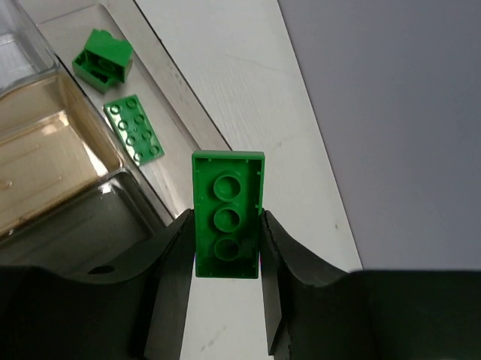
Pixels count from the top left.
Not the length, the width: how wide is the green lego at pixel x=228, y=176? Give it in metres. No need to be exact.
0.03 m
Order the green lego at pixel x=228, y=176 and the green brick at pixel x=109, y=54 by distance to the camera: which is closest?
the green lego
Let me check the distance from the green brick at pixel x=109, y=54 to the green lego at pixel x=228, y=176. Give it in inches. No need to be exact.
7 in
